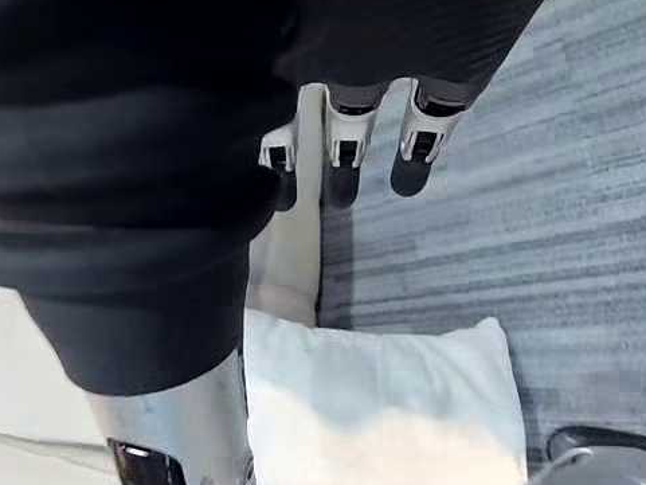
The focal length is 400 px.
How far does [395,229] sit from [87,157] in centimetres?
72.1

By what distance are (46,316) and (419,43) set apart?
7.1cm

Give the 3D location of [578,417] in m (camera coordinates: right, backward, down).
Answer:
(0.319, -0.520, 0.220)

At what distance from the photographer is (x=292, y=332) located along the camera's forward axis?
46.7cm

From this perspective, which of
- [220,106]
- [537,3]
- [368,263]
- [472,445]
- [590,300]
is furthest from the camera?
[368,263]

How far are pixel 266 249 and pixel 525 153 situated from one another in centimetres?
43.1

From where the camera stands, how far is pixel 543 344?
1.868ft

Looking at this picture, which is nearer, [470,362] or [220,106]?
[220,106]

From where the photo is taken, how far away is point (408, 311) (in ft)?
2.227

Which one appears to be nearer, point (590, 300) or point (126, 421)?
point (126, 421)

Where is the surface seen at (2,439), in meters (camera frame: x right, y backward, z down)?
(-0.430, -0.486, 0.264)

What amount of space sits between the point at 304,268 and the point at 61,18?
0.667m

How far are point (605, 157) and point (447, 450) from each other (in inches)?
18.48

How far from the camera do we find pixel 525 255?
62.4 centimetres

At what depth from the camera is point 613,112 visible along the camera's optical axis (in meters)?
0.639

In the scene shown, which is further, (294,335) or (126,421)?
(294,335)

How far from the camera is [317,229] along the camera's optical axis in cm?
77.3

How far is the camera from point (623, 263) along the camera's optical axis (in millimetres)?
564

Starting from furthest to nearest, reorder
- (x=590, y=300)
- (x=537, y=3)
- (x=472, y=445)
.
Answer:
1. (x=590, y=300)
2. (x=472, y=445)
3. (x=537, y=3)

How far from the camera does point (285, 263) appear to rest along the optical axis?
2.139ft

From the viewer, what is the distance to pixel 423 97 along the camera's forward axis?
0.385ft

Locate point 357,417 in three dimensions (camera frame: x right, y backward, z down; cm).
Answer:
(3.7, -41.4, 18.3)
